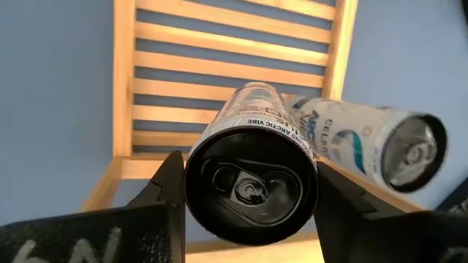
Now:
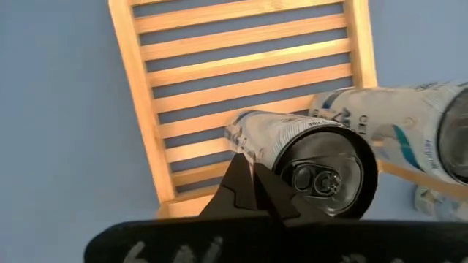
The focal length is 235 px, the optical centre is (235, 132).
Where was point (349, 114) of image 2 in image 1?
[316, 116]
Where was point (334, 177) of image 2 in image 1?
moved
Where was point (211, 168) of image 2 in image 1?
[176, 135]
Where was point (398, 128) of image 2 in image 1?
[357, 135]
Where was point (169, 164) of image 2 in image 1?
[133, 120]
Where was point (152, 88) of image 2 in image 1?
[137, 39]
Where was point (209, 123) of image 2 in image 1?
[184, 92]
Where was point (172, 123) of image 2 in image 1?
[148, 80]
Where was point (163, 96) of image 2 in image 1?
[145, 50]
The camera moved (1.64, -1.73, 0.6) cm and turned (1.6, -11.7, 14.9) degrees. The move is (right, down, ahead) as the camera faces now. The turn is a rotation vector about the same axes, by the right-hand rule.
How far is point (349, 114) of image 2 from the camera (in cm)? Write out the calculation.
Same point in image 1: (316, 116)
Lens distortion: small
Without the rotation = (316, 116) rotated by (-1.6, 11.7, -14.9) degrees = (367, 93)
Parallax in y = 93 − 114 = -21 px
Pixels from centre = 93 − 132 = -39 px
Depth = (focal length × move down − pixels from centre × move ahead) / parallax = (235 × (-1.73) − (-39) × 0.6) / (-21) = (-406.55 − (-23.4)) / (-21) = -383.15 / (-21) = 18.2 cm
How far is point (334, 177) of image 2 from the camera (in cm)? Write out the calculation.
Same point in image 1: it moved, so can't triangulate
Depth ≈ 11.7 cm
